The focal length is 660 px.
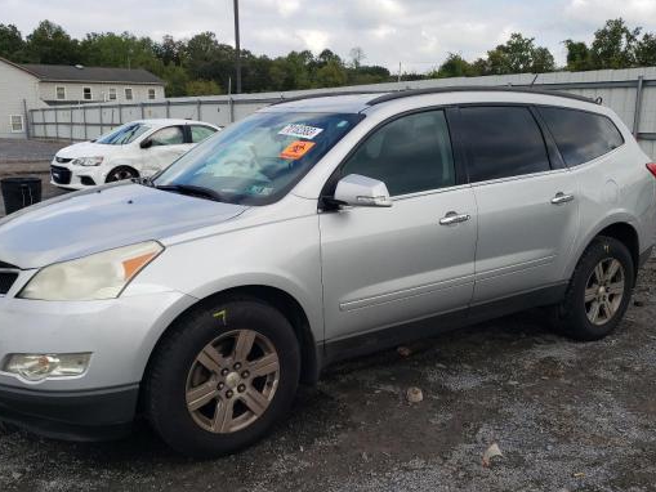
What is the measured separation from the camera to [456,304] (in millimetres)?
4006

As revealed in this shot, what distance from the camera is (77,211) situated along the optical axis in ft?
11.4

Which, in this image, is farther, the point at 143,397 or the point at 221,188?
the point at 221,188

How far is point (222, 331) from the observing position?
2991mm

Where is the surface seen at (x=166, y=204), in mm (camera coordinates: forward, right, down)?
(3469, -858, -223)

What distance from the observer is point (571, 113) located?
483cm

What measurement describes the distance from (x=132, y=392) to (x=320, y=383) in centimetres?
157

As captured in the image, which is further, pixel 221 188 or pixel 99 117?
pixel 99 117

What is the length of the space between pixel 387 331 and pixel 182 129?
10.5m

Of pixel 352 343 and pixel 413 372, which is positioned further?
pixel 413 372

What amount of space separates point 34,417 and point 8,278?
0.64 metres

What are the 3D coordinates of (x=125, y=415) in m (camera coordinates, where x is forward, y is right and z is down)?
(2.81, -0.88, 0.74)

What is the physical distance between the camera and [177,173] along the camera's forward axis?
164 inches

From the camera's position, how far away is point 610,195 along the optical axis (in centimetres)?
476

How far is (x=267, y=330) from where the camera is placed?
314 cm

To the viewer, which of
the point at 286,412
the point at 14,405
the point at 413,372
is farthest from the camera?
the point at 413,372

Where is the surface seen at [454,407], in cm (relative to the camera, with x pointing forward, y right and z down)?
(378, 72, 93)

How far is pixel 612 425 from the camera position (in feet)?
11.7

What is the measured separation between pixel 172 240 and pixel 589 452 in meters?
2.28

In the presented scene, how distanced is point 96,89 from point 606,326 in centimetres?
6576

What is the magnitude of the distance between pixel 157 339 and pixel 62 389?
0.44m

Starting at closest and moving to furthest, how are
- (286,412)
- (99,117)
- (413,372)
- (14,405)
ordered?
(14,405) < (286,412) < (413,372) < (99,117)

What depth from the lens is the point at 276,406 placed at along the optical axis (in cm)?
325
